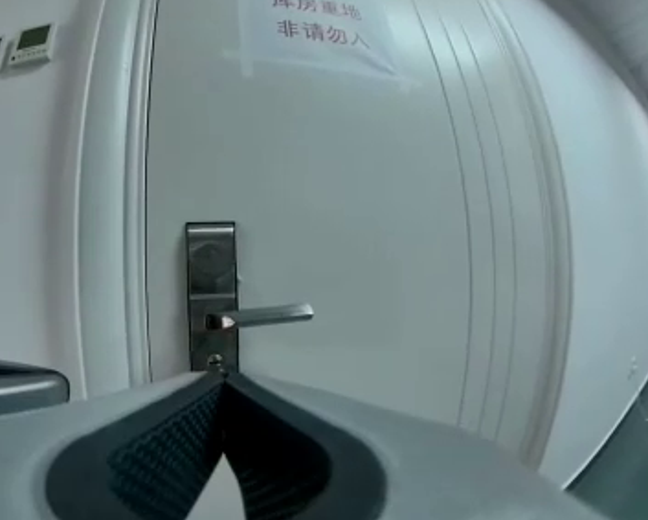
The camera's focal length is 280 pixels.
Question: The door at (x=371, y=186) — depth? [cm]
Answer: 45.4 centimeters.

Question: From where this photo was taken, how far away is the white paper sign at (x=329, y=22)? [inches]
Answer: 17.1 inches.

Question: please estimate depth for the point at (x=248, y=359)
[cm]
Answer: 37.8 centimeters.

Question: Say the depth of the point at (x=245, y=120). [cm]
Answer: 37.3 centimeters.

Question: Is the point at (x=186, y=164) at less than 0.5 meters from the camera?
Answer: Yes.

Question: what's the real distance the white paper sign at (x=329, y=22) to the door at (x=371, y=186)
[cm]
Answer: 32.4 centimeters.

